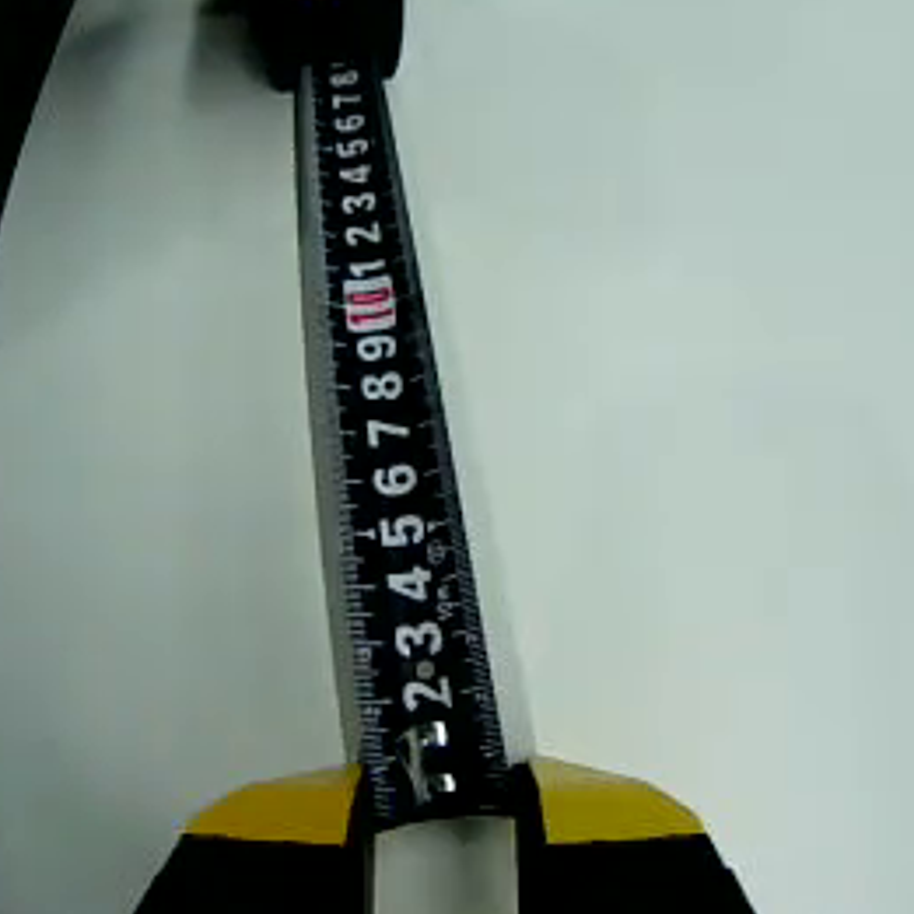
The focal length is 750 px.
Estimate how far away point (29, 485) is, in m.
0.155
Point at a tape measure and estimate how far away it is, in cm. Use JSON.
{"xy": [400, 565], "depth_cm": 13.0}
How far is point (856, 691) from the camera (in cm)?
12.8
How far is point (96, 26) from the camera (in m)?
0.230
